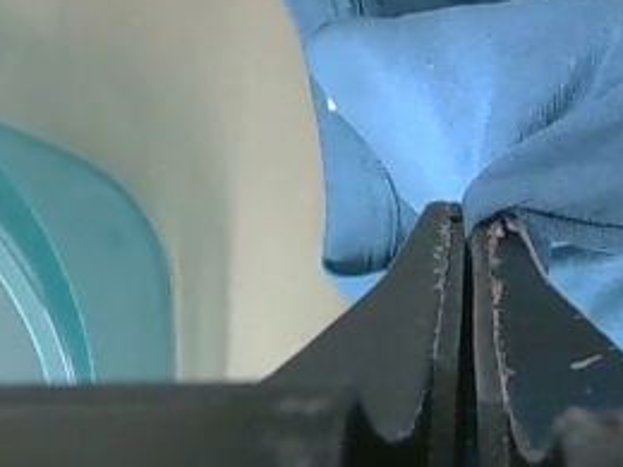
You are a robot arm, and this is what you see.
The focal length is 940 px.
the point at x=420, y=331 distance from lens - 3.7 inches.
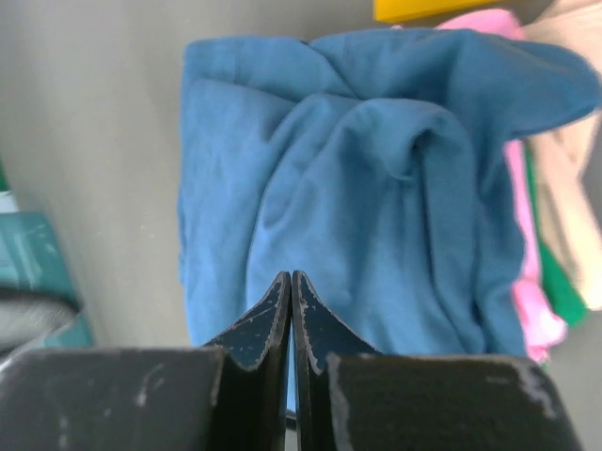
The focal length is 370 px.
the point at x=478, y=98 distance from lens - 5.7 inches.
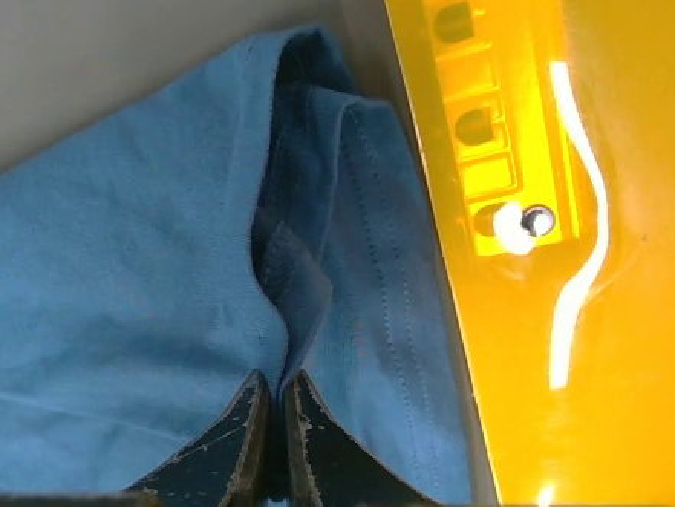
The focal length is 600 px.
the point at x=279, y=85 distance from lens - 6.6 inches.
